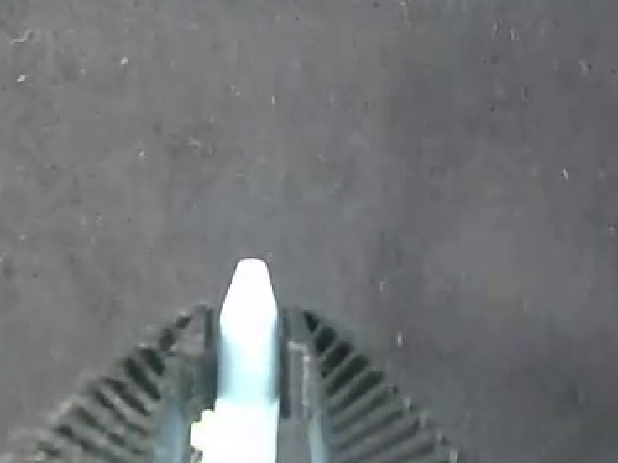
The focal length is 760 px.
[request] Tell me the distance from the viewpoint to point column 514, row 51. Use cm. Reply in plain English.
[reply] Along the camera's viewing axis, point column 514, row 51 is 16.9 cm out.
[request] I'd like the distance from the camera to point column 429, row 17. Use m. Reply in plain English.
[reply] From the lens, point column 429, row 17 is about 0.169 m away.
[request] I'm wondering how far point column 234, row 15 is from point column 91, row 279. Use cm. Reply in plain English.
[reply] The 3D distance between point column 91, row 279 and point column 234, row 15 comes to 7.0 cm.
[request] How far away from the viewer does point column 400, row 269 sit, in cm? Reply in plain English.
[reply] The range from the camera to point column 400, row 269 is 17.9 cm.
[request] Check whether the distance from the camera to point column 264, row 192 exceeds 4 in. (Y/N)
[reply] Y
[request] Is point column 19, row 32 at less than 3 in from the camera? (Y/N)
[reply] N
